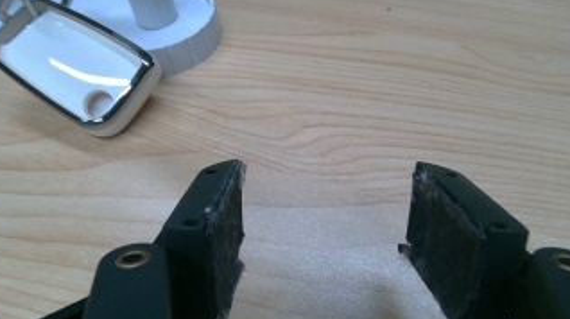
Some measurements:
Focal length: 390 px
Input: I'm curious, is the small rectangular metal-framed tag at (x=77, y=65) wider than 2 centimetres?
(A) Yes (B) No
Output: A
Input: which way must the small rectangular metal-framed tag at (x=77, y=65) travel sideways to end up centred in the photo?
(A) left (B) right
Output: B
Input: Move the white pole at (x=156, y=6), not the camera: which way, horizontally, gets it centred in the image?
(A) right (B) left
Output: A
